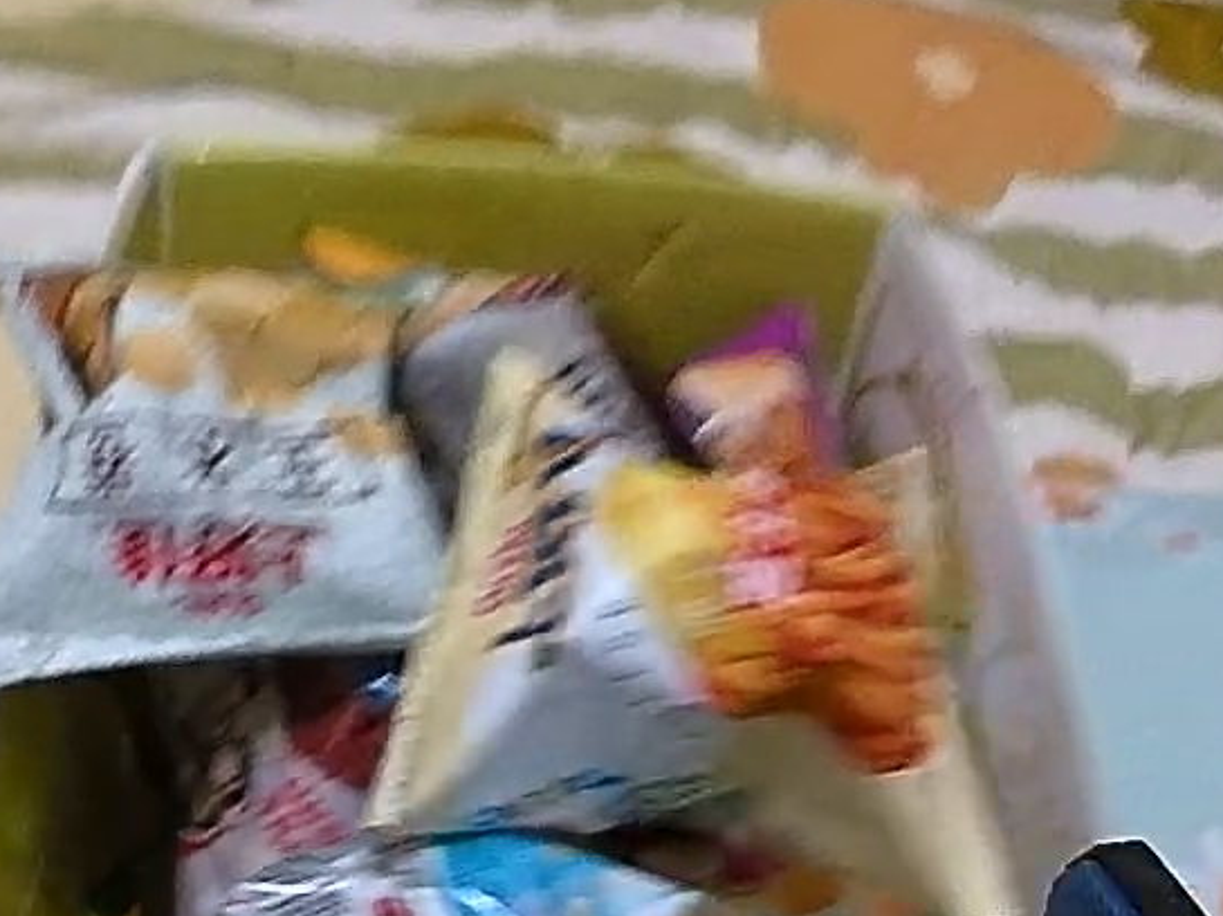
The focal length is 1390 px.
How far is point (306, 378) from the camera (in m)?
0.32
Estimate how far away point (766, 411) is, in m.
0.42
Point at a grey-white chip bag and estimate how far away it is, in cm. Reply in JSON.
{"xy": [216, 492], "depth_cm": 29.0}
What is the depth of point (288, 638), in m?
0.29
